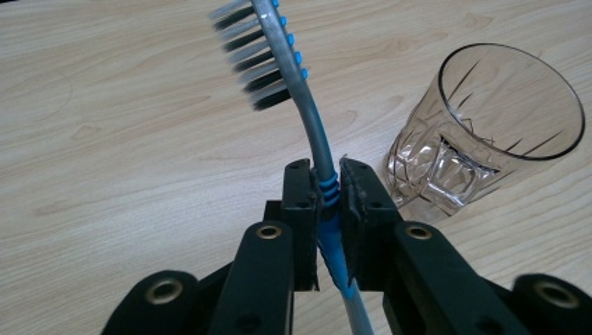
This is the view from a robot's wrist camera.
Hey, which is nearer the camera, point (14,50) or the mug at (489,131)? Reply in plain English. The mug at (489,131) is closer.
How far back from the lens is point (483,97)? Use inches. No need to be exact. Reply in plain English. 8 inches or so.
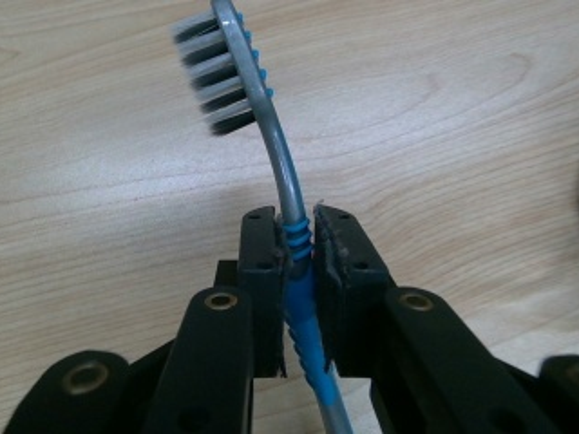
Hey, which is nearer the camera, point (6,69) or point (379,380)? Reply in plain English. Point (379,380) is closer.
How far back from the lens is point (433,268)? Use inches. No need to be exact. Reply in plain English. 6 inches or so.
